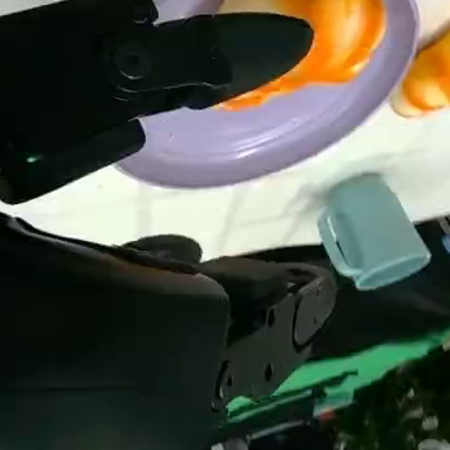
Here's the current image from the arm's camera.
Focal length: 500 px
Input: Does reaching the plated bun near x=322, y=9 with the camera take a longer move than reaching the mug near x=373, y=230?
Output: No.
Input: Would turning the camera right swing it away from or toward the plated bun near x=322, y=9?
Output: Toward.
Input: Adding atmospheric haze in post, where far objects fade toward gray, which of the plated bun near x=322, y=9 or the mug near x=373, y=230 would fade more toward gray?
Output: The mug.
